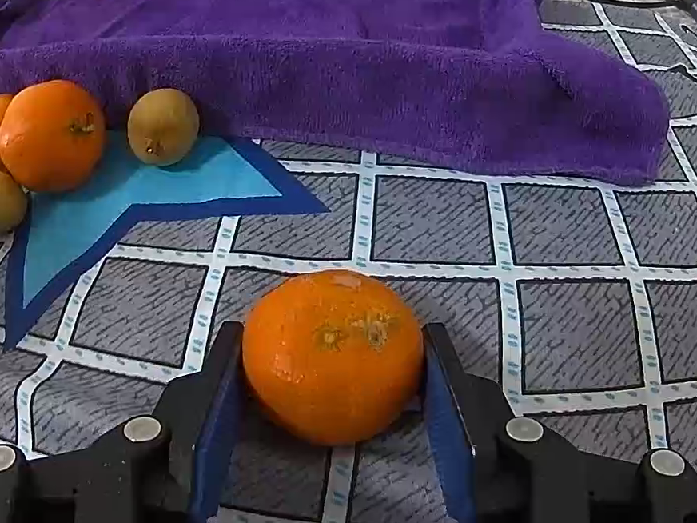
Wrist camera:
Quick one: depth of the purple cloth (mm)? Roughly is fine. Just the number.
237
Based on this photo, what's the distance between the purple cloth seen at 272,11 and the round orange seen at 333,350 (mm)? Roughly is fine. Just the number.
194
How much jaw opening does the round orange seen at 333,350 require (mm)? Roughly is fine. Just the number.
39
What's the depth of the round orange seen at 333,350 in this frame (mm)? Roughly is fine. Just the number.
97
